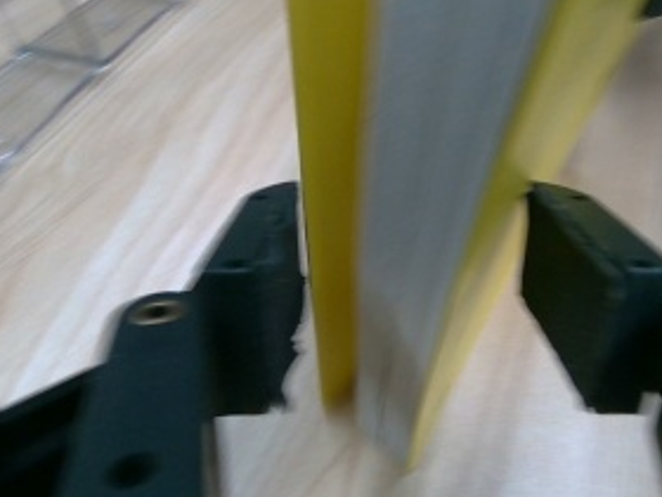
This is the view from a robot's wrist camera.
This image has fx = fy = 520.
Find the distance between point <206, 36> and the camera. 281 millimeters
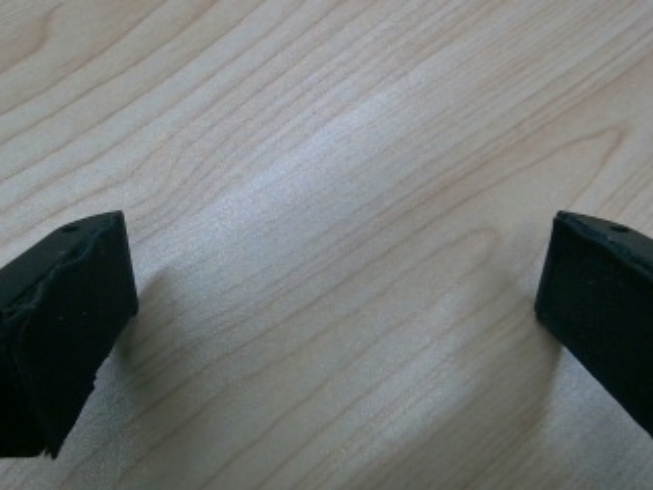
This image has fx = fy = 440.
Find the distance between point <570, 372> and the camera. 95 millimeters
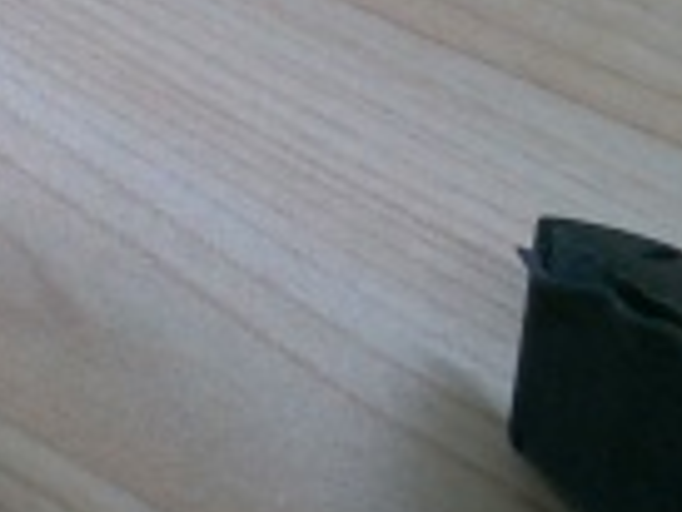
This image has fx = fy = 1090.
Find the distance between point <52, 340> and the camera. 111 millimeters
